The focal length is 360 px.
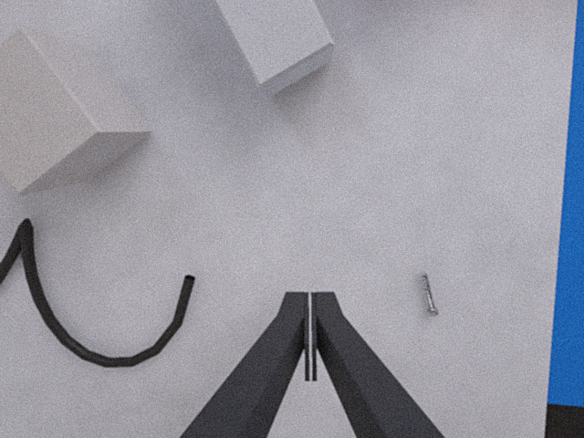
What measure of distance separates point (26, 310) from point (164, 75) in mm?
160

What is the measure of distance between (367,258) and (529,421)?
0.458 feet

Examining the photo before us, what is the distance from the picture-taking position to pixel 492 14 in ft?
0.531

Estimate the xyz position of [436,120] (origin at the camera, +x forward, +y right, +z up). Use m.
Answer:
(0.174, 0.070, 0.047)

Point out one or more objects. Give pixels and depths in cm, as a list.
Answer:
- bolt (432, 307): 19.3 cm

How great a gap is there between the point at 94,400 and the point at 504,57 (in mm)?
296

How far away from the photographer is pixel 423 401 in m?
0.212

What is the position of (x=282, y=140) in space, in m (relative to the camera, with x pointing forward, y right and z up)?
(0.180, -0.005, 0.040)

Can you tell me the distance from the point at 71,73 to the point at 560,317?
26.6 centimetres

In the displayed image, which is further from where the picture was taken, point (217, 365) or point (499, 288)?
point (217, 365)

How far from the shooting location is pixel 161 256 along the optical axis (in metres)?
0.199

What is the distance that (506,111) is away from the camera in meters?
0.171

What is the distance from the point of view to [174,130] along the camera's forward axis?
182mm

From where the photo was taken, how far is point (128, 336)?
0.213 metres

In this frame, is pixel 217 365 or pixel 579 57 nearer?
pixel 579 57

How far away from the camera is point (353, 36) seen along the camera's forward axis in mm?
167

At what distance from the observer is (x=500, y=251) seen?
188 mm

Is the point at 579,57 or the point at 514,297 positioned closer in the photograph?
the point at 579,57
